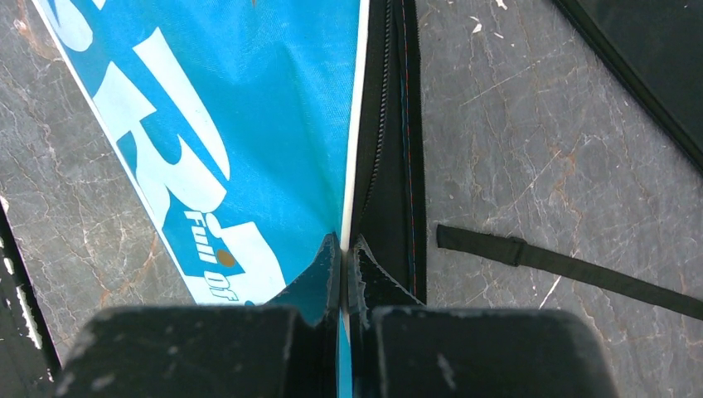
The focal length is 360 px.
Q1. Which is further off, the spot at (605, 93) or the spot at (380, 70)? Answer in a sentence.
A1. I think the spot at (605, 93).

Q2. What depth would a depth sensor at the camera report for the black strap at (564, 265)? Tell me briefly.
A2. Estimated at 30.4 cm.

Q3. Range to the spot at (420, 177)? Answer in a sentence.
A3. I'd say 26.2 cm.

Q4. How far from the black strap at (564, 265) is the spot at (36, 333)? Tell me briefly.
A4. Roughly 40.4 cm.

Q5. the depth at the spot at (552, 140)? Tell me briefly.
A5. Close to 28.0 cm.

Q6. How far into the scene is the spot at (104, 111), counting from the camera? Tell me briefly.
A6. 22.0 cm from the camera.

